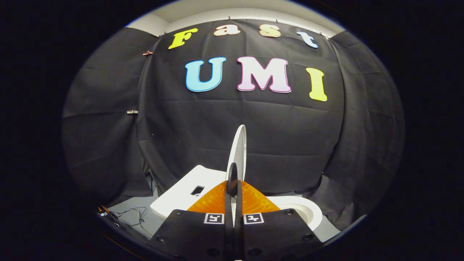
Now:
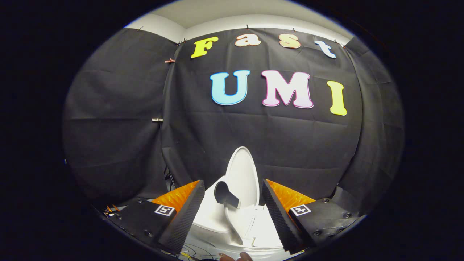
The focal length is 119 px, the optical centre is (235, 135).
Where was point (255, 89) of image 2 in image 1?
[230, 75]
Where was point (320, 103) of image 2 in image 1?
[299, 88]
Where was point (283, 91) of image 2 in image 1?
[259, 76]
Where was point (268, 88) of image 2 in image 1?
[243, 73]
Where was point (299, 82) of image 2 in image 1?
[276, 67]
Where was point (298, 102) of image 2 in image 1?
[274, 86]
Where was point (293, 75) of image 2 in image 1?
[270, 61]
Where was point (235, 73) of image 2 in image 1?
[210, 60]
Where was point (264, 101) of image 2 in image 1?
[239, 86]
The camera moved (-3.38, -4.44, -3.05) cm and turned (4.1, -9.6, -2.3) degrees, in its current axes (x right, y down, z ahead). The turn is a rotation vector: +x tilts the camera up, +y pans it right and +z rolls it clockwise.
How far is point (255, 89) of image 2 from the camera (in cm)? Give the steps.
Same point in image 1: (230, 75)
Lens distortion: too large to triangulate
Estimated depth ≈ 74.2 cm
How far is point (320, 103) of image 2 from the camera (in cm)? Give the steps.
Same point in image 1: (299, 88)
Lens distortion: too large to triangulate
Estimated depth ≈ 61.8 cm
